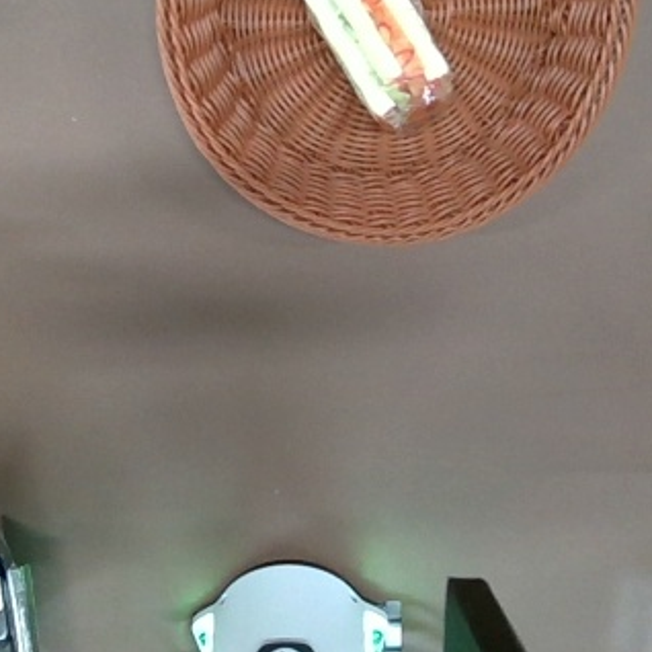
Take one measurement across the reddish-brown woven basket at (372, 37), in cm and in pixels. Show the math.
Actual size ≈ 29.0 cm
Opposite edges: (160, 37), (628, 37)
Size in pixels = 628 - 160 = 468 px
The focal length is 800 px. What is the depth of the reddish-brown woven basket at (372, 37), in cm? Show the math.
Distance from the camera = focal length * actual size / size in pixels = 800 * 29.0 / 468 = 49.6 cm
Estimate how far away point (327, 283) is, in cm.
62.6
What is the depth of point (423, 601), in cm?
76.7
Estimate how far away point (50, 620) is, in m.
0.794
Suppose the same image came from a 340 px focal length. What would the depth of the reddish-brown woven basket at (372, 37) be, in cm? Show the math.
Distance from the camera = focal length * actual size / size in pixels = 340 * 29.0 / 468 = 21.1 cm
